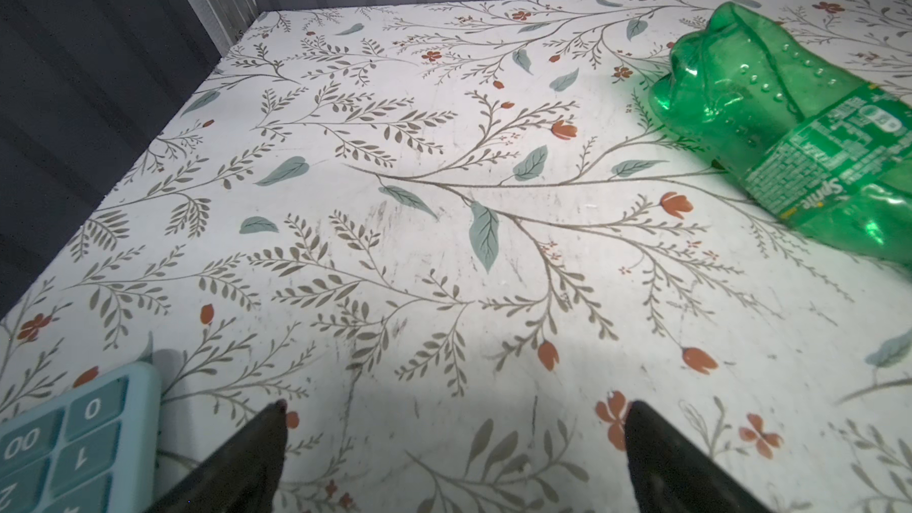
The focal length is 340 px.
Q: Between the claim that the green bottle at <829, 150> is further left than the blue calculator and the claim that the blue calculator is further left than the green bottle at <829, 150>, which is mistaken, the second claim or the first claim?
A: the first claim
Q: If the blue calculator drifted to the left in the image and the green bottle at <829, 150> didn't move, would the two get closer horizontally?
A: no
